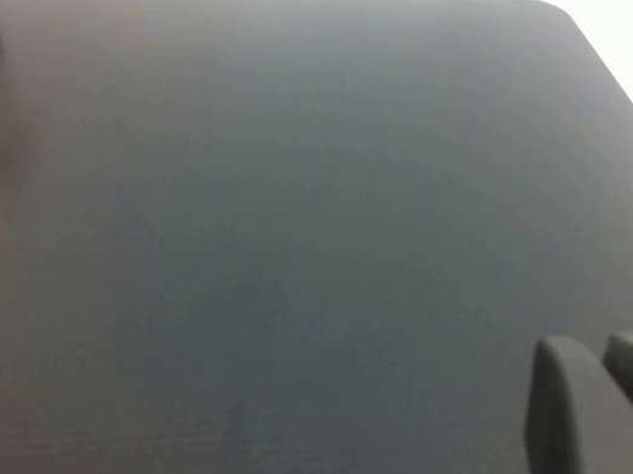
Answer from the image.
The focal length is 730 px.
Depth of the point at (199,402) from the viewer (inches)?
Answer:
That's 10.8 inches.
nearer the camera? the point at (334,82) or the point at (332,158)
Answer:
That's the point at (332,158).
Calculate the distance from the point at (225,360) to the point at (198,197). Use inches.
Answer:
Close to 4.2 inches.
From this vantage point, how far off is the point at (225,360) (inches)?
Answer:
11.4 inches, roughly.
The point at (198,197) — depth (inches)?
Answer:
It's about 14.4 inches away.
